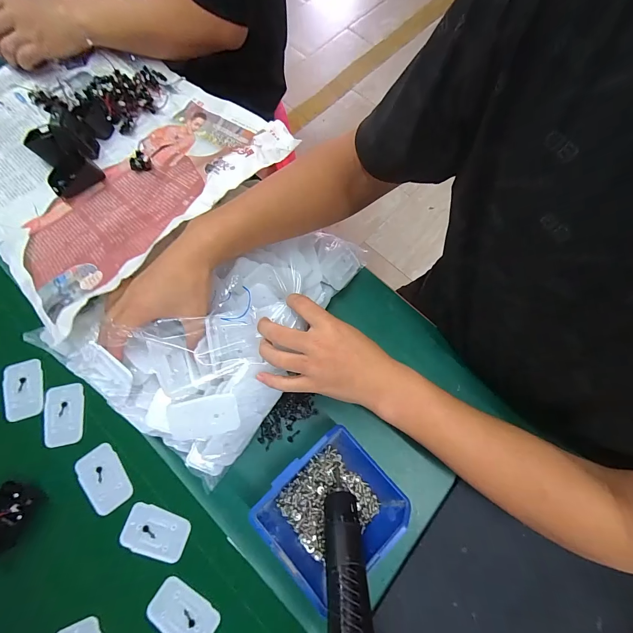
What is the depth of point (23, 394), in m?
0.38
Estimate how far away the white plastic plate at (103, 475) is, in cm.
35.5
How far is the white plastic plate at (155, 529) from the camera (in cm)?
34.0
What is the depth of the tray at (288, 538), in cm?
32.1
